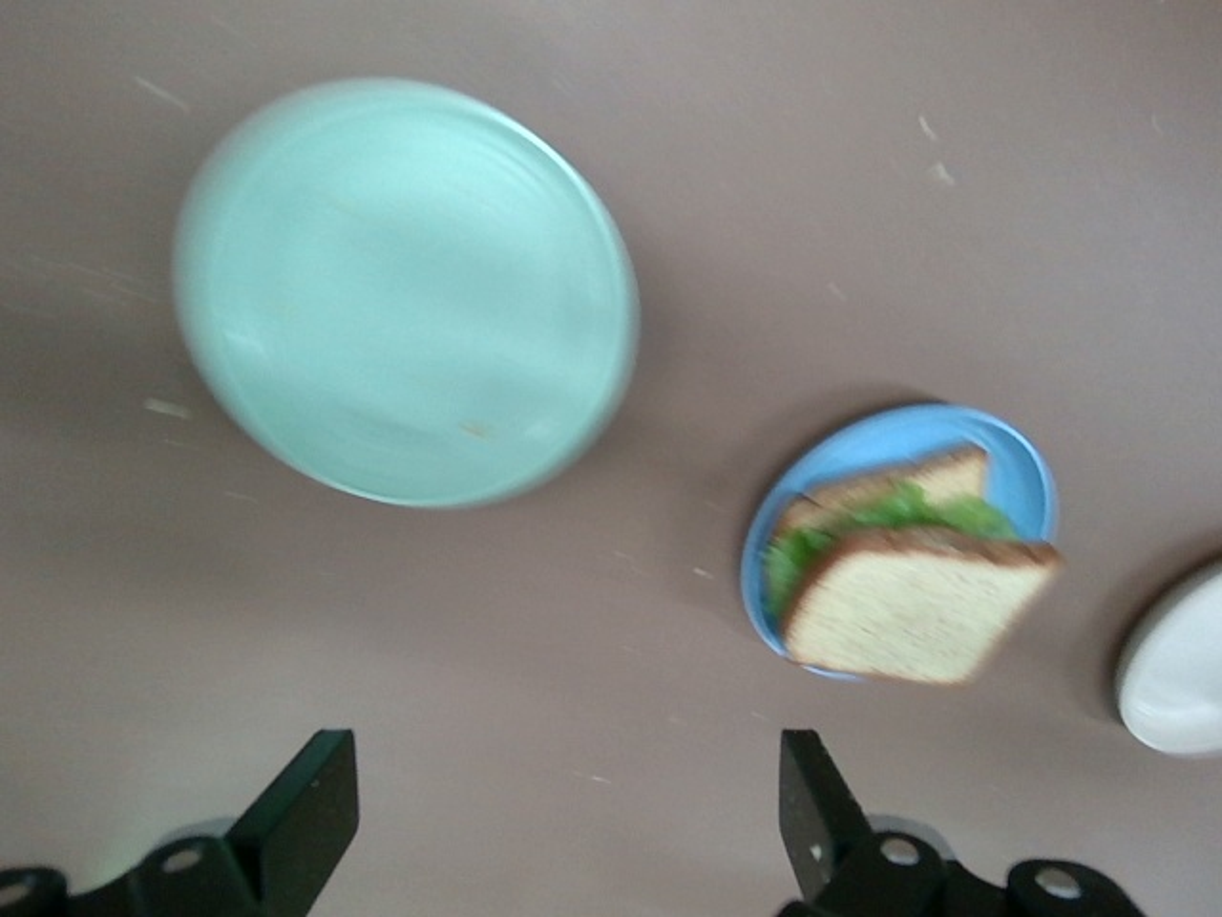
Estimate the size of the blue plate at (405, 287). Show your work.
Real size ≈ 22.1 cm
Edges: (206, 162), (602, 426)
Size in the image = √((602 − 206)² + (426 − 162)²) = 476 px
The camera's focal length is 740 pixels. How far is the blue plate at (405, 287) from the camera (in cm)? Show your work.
Distance = focal length × real size ÷ size in the image = 740 × 22.1 ÷ 476 = 34.4 cm
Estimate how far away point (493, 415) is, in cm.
39.7
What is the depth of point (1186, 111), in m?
0.379
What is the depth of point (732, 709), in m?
0.534
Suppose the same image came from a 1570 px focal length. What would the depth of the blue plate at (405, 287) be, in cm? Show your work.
Distance = focal length × real size ÷ size in the image = 1570 × 22.1 ÷ 476 = 72.9 cm
